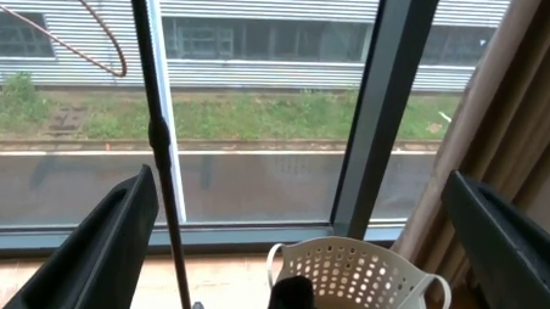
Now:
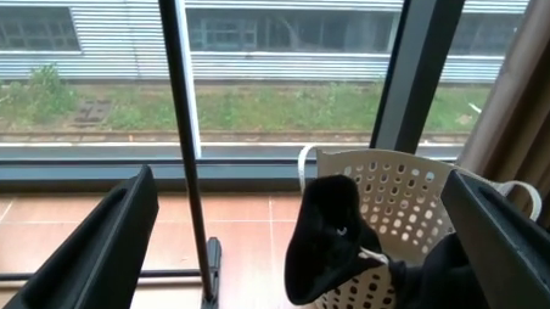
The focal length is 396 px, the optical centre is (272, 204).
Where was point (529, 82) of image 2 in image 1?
[494, 91]
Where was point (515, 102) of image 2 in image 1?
[481, 111]
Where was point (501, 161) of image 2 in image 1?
[470, 167]
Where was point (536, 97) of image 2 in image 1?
[500, 106]
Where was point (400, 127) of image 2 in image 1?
[374, 134]
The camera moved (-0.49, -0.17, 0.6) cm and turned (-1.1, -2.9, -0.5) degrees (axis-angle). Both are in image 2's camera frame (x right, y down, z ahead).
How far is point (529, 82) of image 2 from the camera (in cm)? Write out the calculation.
Same point in image 1: (494, 91)
Lens distortion: small
With the camera's turn undone = (494, 91) rotated by (1.1, 2.9, 0.5) degrees = (524, 81)
Disparity in x = 524 - 529 = -5 px, too small to triangulate
Depth by eye ~ 55.9 cm
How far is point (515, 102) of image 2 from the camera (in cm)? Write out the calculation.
Same point in image 1: (481, 111)
Lens distortion: small
With the camera's turn undone = (481, 111) rotated by (1.1, 2.9, 0.5) degrees = (509, 102)
Disparity in x = 509 - 515 = -6 px, too small to triangulate
Depth by eye ~ 57.2 cm
